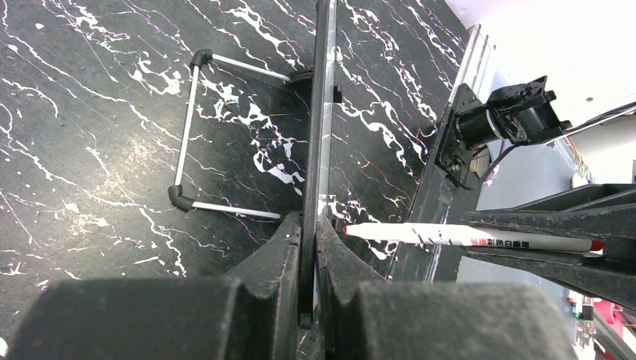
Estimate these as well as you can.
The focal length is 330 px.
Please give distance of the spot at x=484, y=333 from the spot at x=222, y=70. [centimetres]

Roughly 34.5 cm.

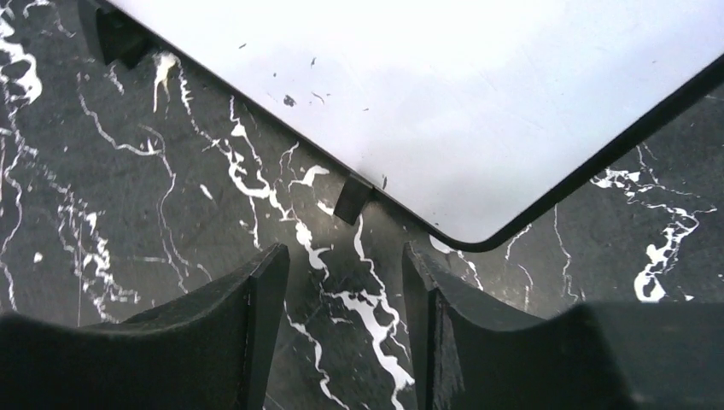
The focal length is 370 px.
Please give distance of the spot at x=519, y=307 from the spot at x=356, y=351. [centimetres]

Roughly 9.5 cm.

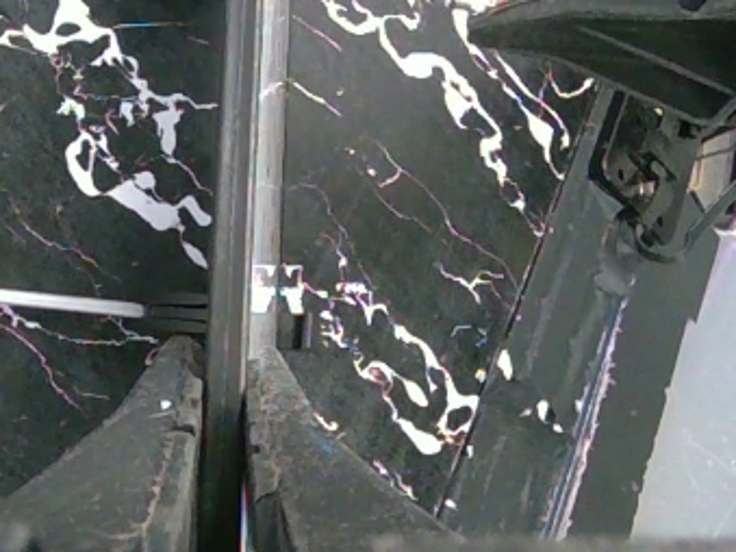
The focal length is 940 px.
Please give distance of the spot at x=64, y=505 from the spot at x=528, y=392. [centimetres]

Roughly 39.2 cm.

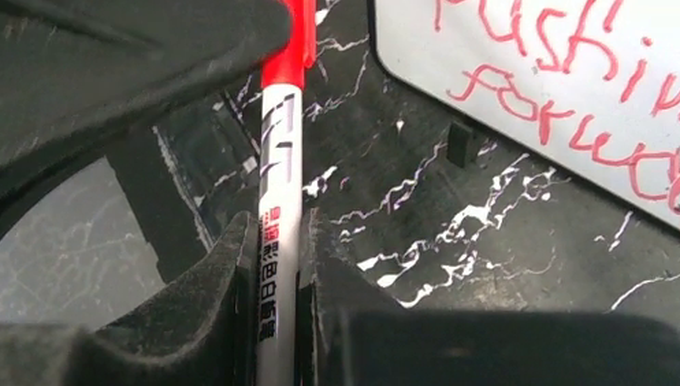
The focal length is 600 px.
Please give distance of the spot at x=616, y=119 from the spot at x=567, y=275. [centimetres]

Roughly 10.7 cm.

